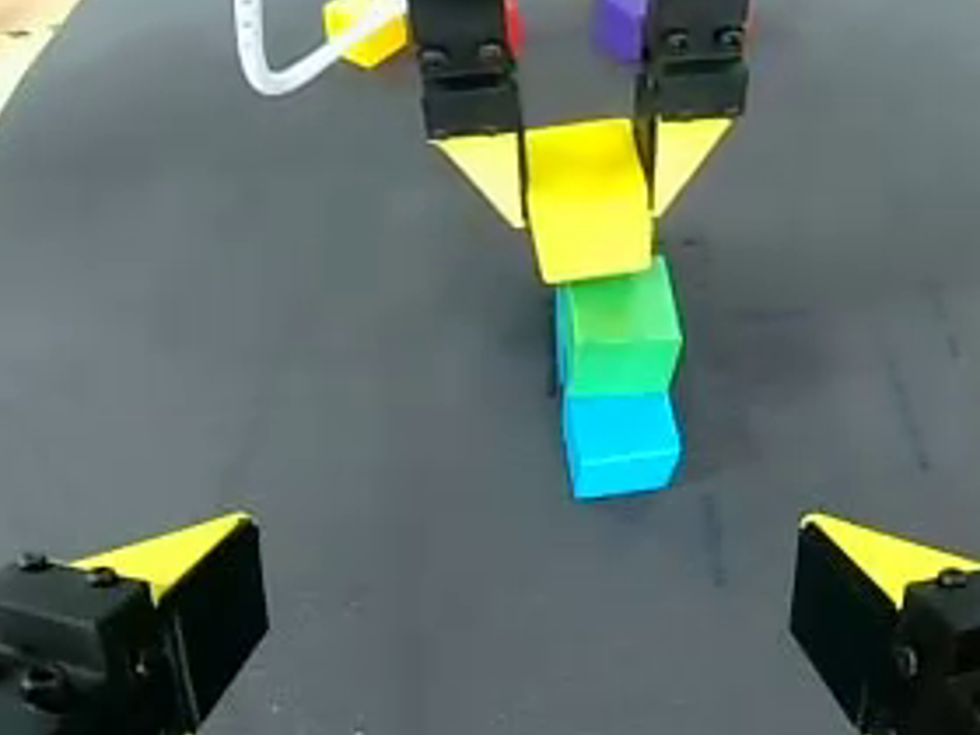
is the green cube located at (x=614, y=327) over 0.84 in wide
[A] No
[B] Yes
B

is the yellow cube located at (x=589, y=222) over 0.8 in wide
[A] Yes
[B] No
A

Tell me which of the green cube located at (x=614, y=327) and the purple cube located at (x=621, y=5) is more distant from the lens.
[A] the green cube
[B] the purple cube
B

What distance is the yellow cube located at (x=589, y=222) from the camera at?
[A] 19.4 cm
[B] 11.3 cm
A

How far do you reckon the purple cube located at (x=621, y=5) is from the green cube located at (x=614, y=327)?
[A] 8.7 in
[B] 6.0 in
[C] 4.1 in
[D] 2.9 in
A

